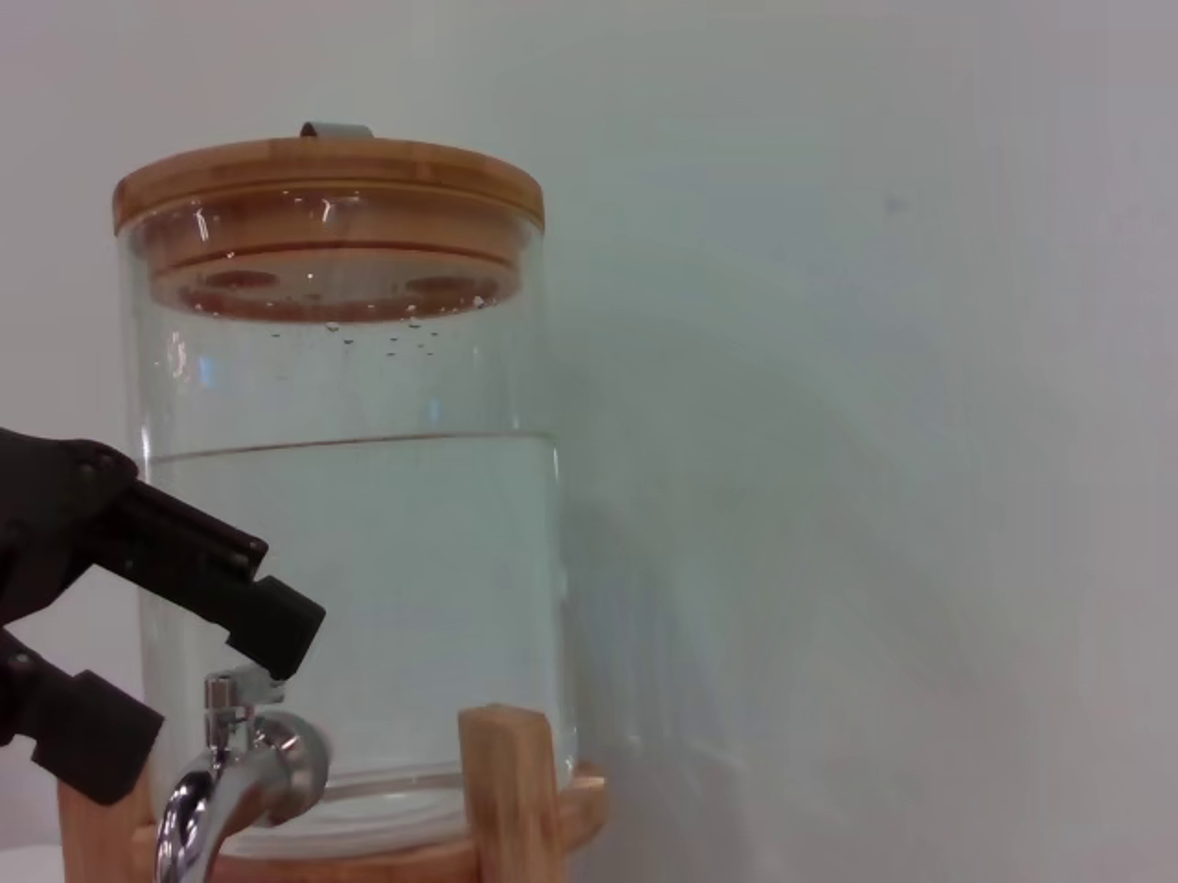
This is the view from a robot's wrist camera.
> Not the length, the width: how wide is the wooden lid near (x=328, y=184)? Give it in cm. Return JSON.
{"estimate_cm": 5.8}
> What's the biggest dimension of the wooden lid near (x=328, y=184)? Give it in cm. Return JSON.
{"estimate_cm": 14.5}
> Tell me the distance from the viewpoint to the chrome faucet near (x=232, y=779). Give it in cm. Return JSON.
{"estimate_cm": 31.6}
